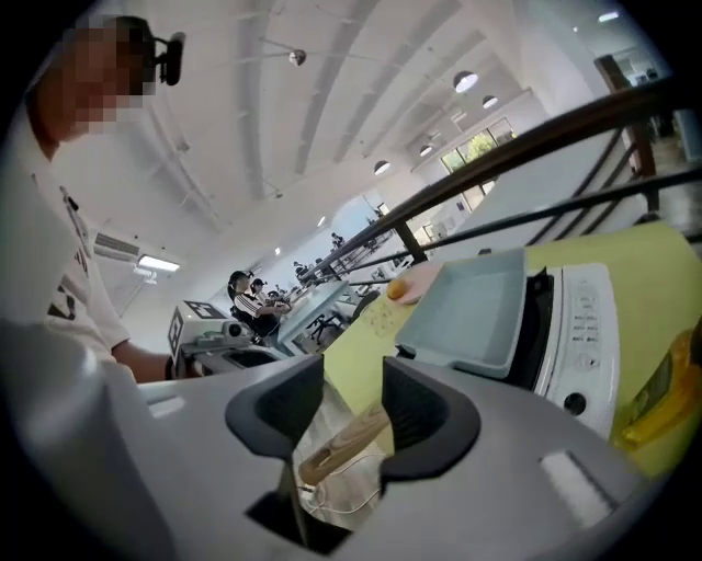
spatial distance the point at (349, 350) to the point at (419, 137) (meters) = 7.93
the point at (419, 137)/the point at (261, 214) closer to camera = point at (261, 214)
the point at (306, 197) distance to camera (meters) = 4.62
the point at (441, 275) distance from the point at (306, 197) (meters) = 5.13
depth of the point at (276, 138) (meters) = 2.73
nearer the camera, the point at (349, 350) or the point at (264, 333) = point at (349, 350)
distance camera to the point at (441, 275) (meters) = 0.30
